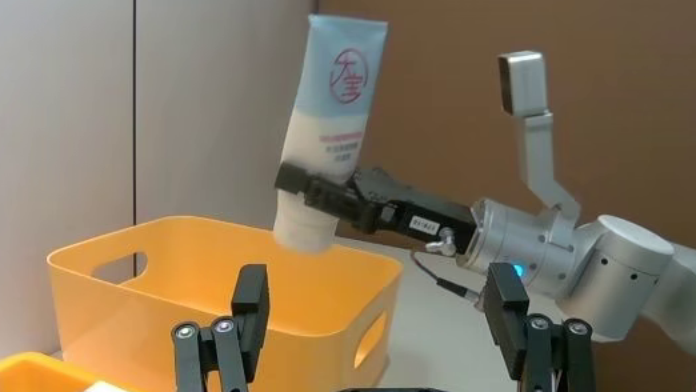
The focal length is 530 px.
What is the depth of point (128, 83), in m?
0.577
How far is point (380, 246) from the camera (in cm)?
100.3
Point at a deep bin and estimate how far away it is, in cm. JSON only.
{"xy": [215, 288], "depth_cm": 63.4}
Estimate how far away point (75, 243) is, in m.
0.540
